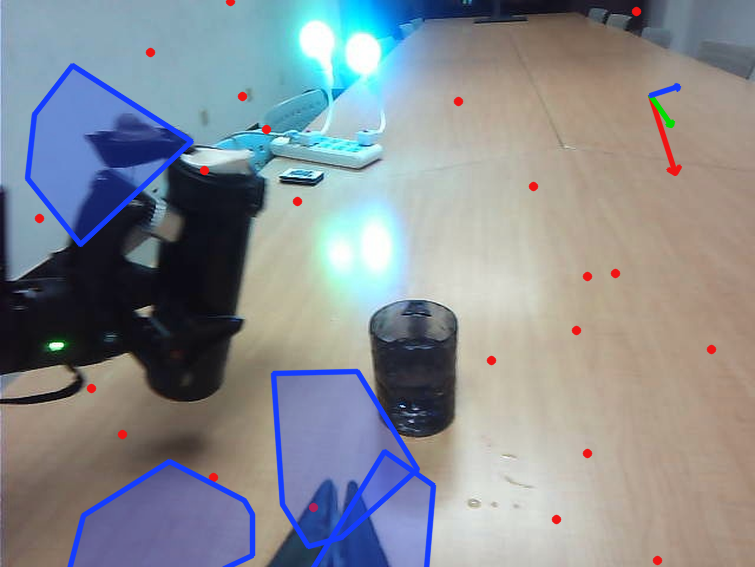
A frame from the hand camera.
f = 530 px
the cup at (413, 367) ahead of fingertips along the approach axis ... 27.7 cm
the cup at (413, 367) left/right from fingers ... 2.7 cm right
